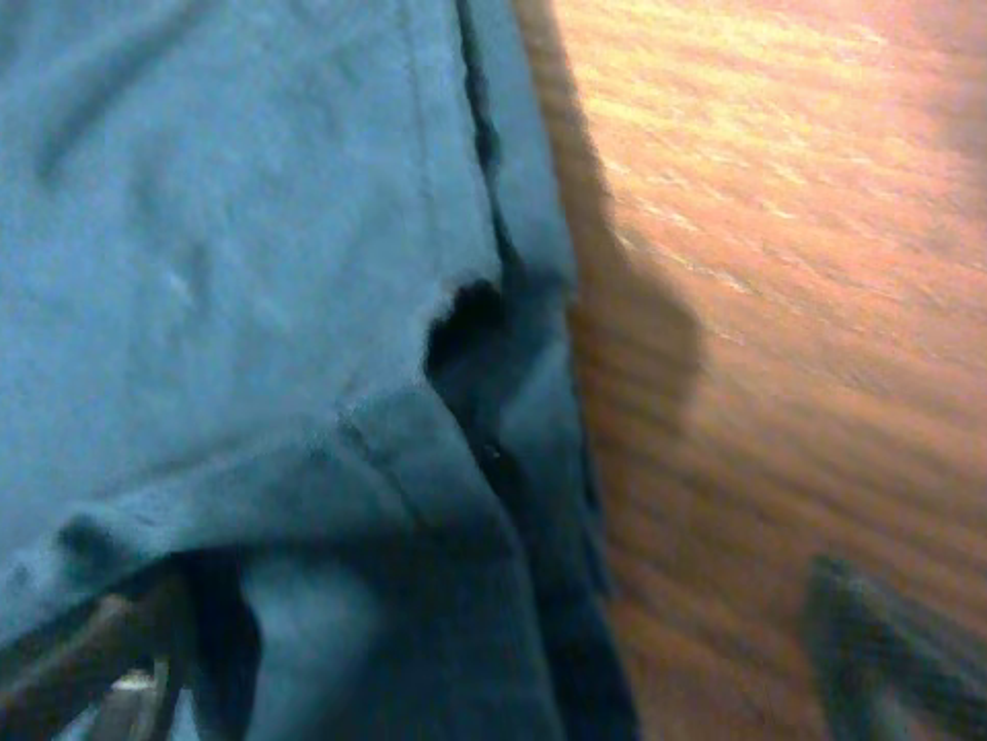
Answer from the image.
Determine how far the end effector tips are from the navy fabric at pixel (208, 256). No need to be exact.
96 millimeters
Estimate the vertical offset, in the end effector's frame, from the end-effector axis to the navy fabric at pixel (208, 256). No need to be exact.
up: 34 millimeters
